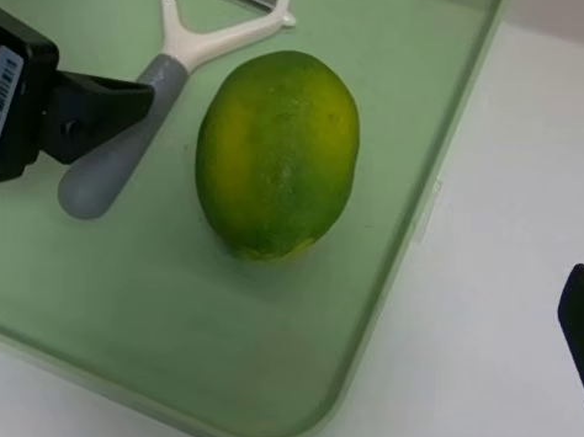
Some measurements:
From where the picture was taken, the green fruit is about 29.2 centimeters away.
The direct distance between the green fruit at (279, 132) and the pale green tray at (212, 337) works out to 9.3 centimeters.
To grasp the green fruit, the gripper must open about 6.0 centimeters.
